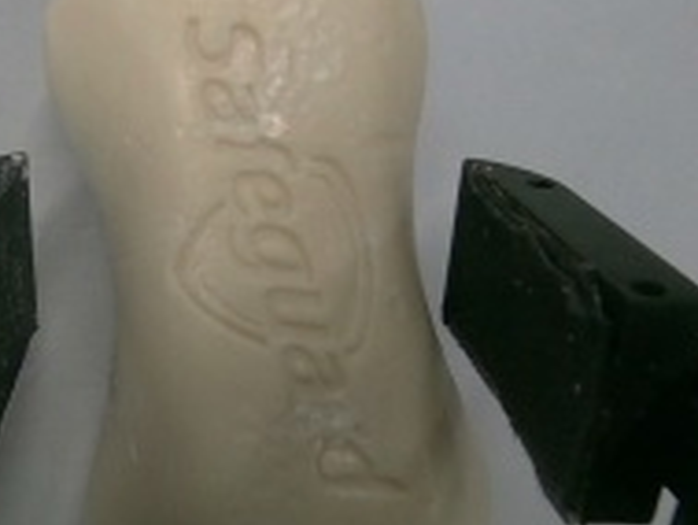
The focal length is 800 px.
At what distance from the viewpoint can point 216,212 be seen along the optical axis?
0.093m

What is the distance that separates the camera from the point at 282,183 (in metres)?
0.095

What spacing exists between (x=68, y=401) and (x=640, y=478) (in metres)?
0.075

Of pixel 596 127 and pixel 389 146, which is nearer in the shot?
pixel 389 146

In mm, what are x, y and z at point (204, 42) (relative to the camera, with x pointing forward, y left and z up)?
(94, 17, 26)

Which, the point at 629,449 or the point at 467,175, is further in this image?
the point at 467,175

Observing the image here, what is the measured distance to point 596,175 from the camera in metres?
0.144

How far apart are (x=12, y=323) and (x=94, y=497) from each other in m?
0.023

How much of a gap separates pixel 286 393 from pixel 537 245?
32 millimetres

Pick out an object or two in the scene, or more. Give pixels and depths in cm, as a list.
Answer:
- soap bar (267, 282): 9.4 cm

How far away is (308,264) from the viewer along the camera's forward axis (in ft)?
0.312

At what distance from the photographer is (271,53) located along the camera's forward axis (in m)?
0.096

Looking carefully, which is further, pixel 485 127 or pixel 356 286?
pixel 485 127

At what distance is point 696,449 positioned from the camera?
8.1cm

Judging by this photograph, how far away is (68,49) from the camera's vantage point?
0.097 meters

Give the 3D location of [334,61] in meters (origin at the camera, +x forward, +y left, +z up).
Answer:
(0.098, 0.002, 0.024)

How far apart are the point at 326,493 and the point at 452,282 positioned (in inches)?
1.28

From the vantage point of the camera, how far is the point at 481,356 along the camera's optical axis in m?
0.103
